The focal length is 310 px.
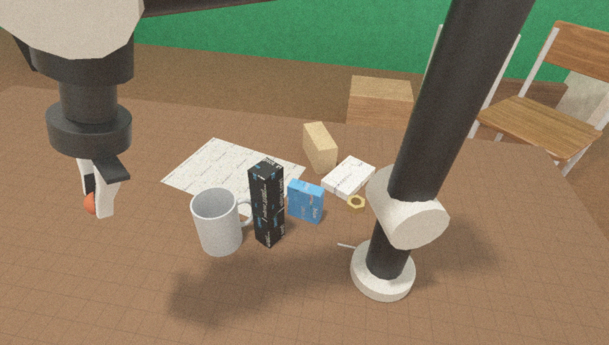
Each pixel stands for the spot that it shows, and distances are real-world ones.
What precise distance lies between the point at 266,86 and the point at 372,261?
2.42 metres

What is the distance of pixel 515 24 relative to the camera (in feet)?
0.90

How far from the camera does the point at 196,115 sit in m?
1.00

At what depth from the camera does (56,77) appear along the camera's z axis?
224 mm

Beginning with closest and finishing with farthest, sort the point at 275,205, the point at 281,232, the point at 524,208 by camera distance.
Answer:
the point at 275,205 → the point at 281,232 → the point at 524,208

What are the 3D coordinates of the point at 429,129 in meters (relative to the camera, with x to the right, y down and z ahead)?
(0.140, -0.049, 0.352)

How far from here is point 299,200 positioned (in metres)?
0.66

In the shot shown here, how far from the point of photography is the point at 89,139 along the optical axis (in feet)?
0.85

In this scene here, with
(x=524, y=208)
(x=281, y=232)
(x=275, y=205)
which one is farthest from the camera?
(x=524, y=208)

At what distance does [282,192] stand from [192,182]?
0.31 meters

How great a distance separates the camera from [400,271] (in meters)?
0.54

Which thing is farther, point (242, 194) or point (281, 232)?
point (242, 194)

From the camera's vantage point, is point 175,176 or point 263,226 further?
point 175,176

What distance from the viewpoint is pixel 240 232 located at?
620mm

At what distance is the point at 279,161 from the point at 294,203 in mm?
201

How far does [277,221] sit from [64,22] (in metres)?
0.46

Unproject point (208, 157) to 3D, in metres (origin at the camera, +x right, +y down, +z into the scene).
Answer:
(-0.257, -0.040, 0.840)

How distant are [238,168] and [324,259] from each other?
0.34 m

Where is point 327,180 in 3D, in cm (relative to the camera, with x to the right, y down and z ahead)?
(5.5, 1.8, 75.5)

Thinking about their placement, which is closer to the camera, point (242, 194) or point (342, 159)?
point (242, 194)

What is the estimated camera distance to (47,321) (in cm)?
51.2

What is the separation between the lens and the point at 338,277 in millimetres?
587

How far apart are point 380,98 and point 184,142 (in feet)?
4.66
